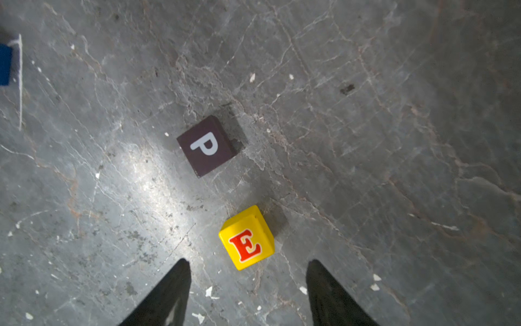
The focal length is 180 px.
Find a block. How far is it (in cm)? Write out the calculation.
Pixel: (205, 144)
Edges: (186, 157), (226, 134)
Apparent size = sqrt((226 - 186)^2 + (157 - 134)^2) = 46 px
Physical size ≈ 3.0 cm
Depth = focal length * physical size / apparent size = 180 * 3.0 / 46 = 11.7 cm
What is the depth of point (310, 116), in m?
0.126
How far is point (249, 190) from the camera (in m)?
0.137
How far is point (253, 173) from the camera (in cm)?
13.5
